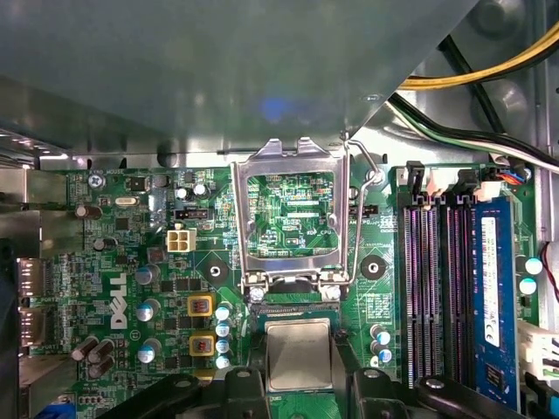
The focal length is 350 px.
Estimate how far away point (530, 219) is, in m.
0.166
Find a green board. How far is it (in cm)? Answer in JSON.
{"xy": [113, 228], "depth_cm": 16.4}
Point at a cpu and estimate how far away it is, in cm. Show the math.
Location: (299, 353)
Endpoints: (297, 320), (299, 389)
Size in the image = sqrt((299 - 297)**2 + (389 - 320)**2) = 69 px
Actual size ~ 3.1 cm
Distance from the camera = focal length * actual size / size in the image = 350 * 3.1 / 69 = 15.7 cm
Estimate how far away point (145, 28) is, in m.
0.061
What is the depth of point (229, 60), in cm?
7.4
